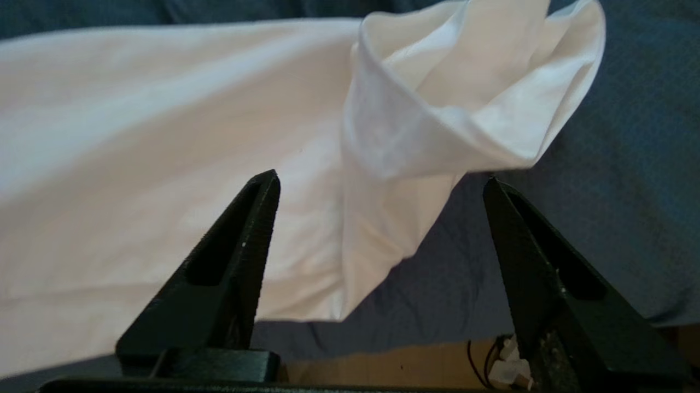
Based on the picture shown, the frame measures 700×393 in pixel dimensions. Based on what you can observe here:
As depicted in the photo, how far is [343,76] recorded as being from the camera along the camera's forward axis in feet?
0.712

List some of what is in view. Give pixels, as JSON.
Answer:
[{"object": "garment", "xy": [448, 99]}]
